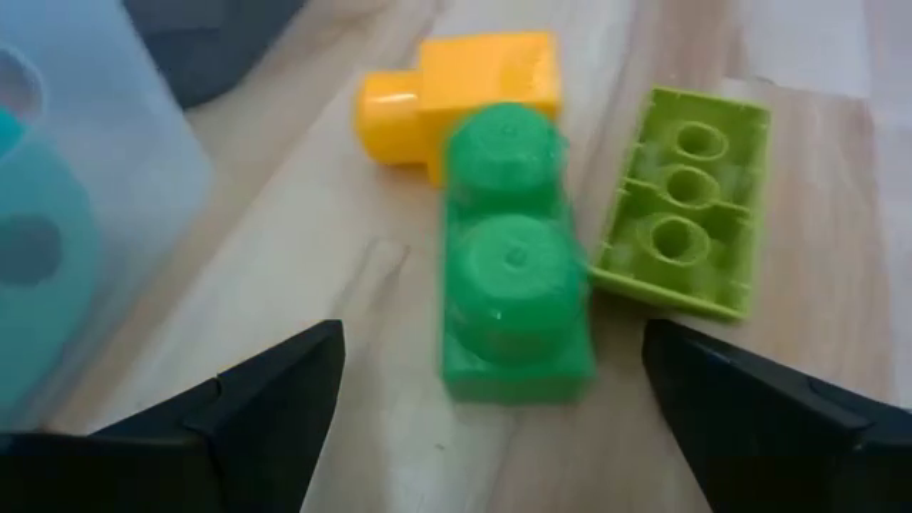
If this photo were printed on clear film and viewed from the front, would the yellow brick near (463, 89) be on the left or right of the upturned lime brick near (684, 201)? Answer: Left.
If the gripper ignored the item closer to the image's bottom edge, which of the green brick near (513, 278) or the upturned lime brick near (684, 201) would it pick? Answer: The upturned lime brick.
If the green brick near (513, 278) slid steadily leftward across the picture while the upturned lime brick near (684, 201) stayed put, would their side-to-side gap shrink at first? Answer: No.
